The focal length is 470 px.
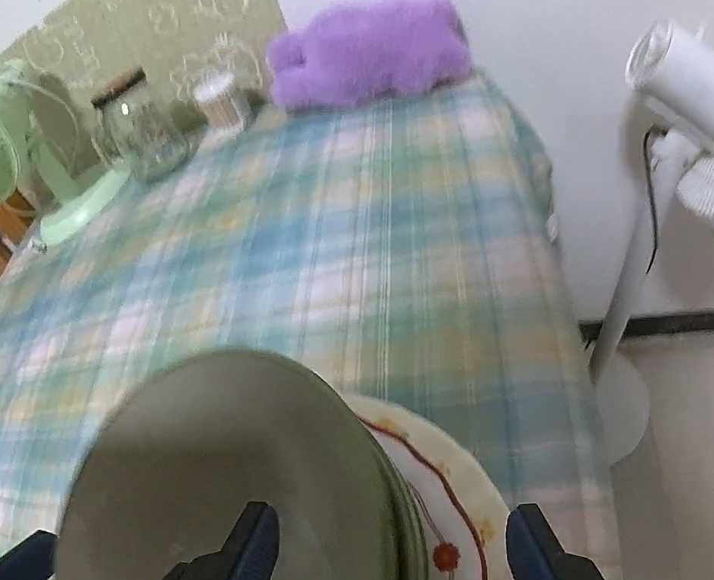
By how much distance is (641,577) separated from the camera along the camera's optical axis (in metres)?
0.655

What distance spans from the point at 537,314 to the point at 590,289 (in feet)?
2.290

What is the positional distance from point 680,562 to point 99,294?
1.057 m

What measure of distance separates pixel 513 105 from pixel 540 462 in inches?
21.04

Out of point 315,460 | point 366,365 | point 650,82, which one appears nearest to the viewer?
point 315,460

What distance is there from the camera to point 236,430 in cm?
13.2

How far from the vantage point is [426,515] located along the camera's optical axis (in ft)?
0.540

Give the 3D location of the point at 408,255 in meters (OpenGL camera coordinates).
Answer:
(0.035, 0.025, -0.331)

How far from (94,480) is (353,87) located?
0.467 metres

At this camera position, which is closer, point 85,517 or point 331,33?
point 85,517

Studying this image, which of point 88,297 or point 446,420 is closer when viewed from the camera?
point 446,420

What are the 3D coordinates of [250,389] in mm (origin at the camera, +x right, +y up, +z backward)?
(-31, -28, -131)

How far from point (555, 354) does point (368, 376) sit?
110mm

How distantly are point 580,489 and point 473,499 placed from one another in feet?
0.233

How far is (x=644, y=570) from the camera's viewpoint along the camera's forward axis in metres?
0.661

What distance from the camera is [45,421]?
1.107 feet

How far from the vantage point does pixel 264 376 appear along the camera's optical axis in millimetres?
129

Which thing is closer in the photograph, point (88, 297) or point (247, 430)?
point (247, 430)

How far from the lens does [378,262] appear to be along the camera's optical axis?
1.095 ft

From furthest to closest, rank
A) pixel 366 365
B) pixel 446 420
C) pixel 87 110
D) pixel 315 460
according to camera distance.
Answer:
pixel 87 110, pixel 366 365, pixel 446 420, pixel 315 460

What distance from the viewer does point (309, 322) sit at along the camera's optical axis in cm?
31.4

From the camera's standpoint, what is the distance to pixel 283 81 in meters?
0.515

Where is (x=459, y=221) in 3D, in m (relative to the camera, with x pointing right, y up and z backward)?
(0.074, 0.052, -0.340)
